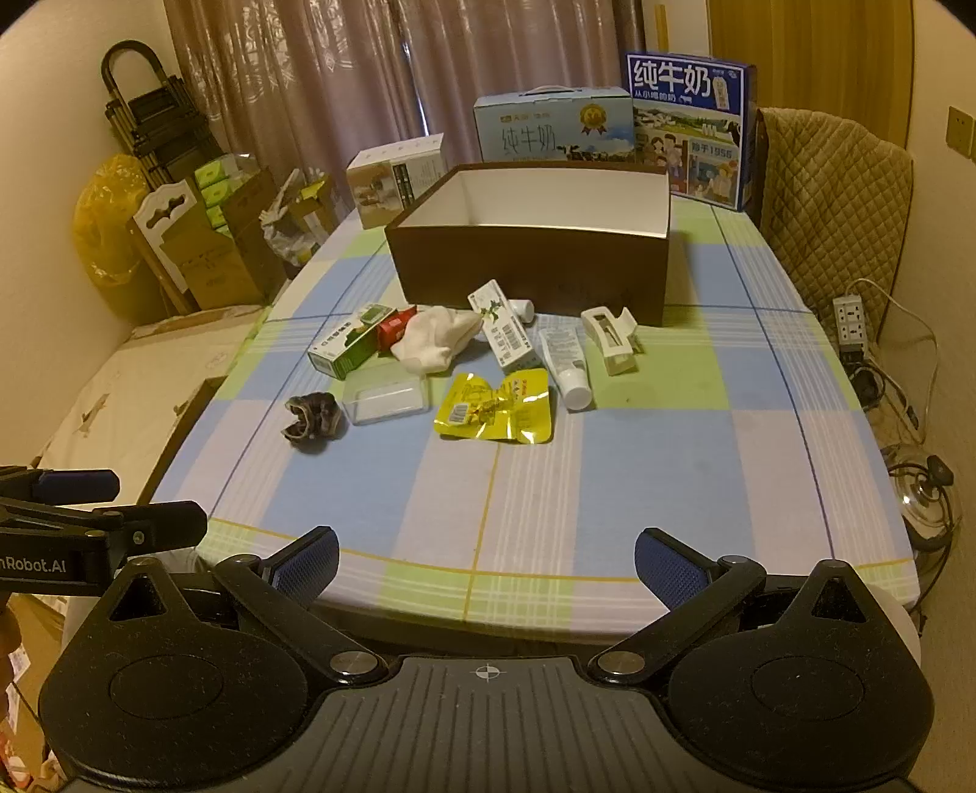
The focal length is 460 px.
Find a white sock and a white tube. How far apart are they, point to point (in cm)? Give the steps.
White sock: pixel (433, 338), depth: about 49.1 cm
White tube: pixel (567, 363), depth: about 45.1 cm
Gap across the image: about 14.3 cm
Depth gap = 49.1 - 45.1 = 4.0 cm
Distance = sqrt(gap across the image^2 + depth gap^2) = sqrt(14.3^2 + 4.0^2) = 14.8 cm
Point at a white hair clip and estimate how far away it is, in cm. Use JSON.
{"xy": [610, 338], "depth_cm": 46.2}
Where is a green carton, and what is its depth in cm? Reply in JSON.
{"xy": [351, 344], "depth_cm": 51.7}
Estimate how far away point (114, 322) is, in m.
1.33
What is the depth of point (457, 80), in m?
1.34
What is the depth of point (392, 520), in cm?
38.3
